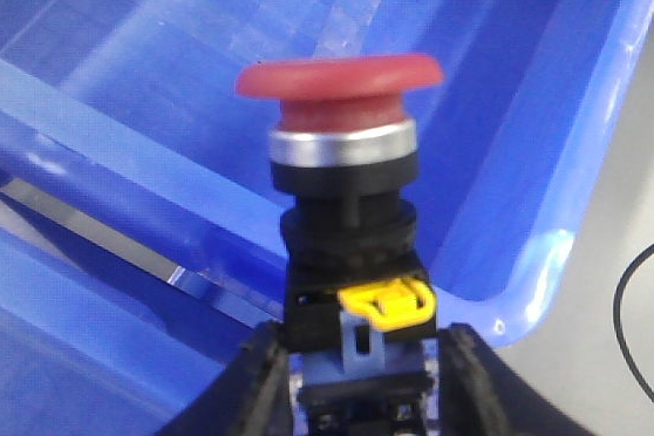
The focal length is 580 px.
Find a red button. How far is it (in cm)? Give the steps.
Location: (327, 94)
Edges: (338, 59), (341, 130)
Apparent span = √((341 - 338)² + (130 - 59)²) = 71 px
Real span ≈ 1.2 cm
Depth = focal length × real span / apparent span = 580 × 1.2 / 71 = 9.8 cm
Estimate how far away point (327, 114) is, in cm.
10.6
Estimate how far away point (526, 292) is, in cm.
19.0
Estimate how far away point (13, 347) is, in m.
0.308
